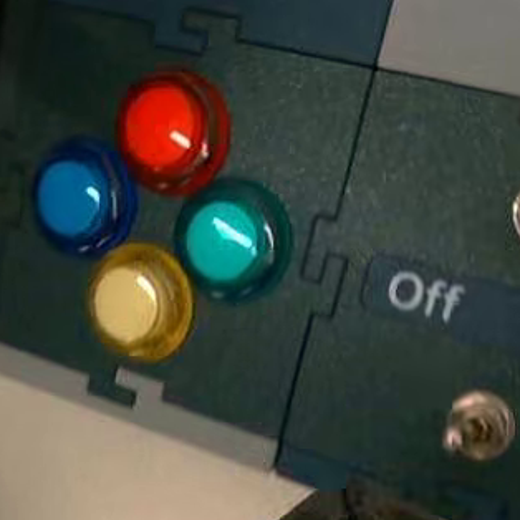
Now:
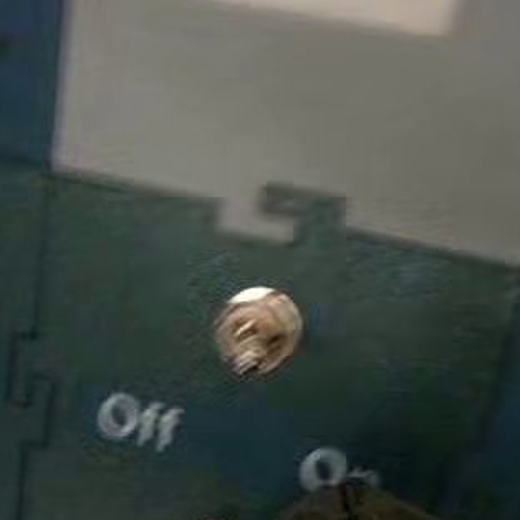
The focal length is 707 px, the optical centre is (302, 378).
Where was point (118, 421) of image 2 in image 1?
[402, 297]
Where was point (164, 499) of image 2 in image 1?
[438, 370]
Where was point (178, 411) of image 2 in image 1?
[458, 289]
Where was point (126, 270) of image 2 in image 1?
[431, 159]
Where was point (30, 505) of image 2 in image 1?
[308, 374]
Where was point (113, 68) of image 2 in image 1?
out of view
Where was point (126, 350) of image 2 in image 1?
[421, 231]
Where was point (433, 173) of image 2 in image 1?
out of view
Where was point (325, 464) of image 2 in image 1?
out of view
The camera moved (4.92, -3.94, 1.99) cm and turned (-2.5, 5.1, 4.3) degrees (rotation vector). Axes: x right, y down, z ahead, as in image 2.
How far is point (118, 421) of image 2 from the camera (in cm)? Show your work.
Same point in image 1: (402, 297)
Lens distortion: small
With the camera's turn undone = (402, 297) rotated by (2.5, -5.1, -4.3) degrees = (331, 261)
Parallax in x = 331 - 118 = 213 px
Pixels from centre = 331 - 302 = 29 px
Depth = (focal length · move right - pixels from centre · move ahead) / parallax = (707 · 4.92 - 29 · 1.99) / 213 = (3478.44 - 57.71) / 213 = 3420.73 / 213 = 16.1 cm
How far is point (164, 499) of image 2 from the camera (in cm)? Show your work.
Same point in image 1: (438, 370)
Lens distortion: small
With the camera's turn undone = (438, 370) rotated by (2.5, -5.1, -4.3) degrees = (372, 332)
Parallax in x = 372 - 164 = 208 px
Pixels from centre = 372 - 302 = 70 px
Depth = (focal length · move right - pixels from centre · move ahead) / parallax = (707 · 4.92 - 70 · 1.99) / 208 = (3478.44 - 139.3) / 208 = 3339.14 / 208 = 16.1 cm
